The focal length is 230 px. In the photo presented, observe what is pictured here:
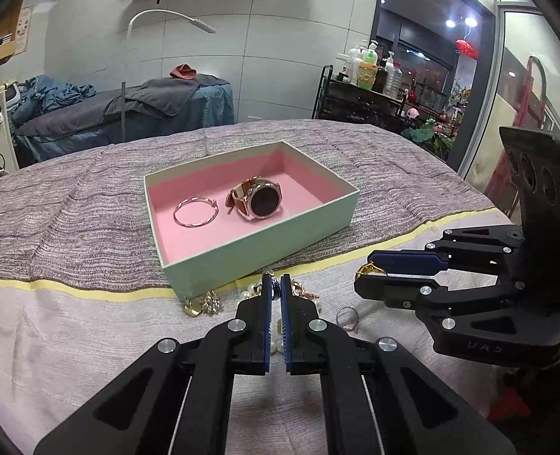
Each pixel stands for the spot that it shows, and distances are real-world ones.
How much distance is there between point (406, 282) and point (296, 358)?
8.4cm

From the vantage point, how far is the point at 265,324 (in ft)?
0.264

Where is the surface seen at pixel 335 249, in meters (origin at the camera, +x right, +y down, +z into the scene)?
(0.057, 0.023, 0.229)

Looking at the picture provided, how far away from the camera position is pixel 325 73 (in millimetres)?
1064

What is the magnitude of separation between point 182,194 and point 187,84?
753 millimetres

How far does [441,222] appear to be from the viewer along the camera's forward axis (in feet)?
0.869

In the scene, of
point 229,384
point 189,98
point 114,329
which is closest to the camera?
point 229,384

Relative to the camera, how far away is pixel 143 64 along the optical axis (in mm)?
1064

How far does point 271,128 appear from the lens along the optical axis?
468 mm

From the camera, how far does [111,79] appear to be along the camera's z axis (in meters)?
1.093

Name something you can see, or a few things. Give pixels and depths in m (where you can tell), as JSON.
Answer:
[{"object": "rose-gold wristwatch", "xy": [258, 202], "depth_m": 0.242}, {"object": "gold heart charm", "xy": [191, 309], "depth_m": 0.167}, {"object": "silver ring", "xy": [347, 318]}, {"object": "thin silver bangle", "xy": [196, 213]}]

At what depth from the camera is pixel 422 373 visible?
0.164 feet

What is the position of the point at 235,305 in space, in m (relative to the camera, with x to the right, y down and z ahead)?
(-0.036, 0.064, 0.175)

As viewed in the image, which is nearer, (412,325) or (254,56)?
(412,325)

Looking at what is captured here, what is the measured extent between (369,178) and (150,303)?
13.64 inches

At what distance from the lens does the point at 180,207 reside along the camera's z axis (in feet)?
0.852

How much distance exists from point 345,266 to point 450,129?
15.485 feet
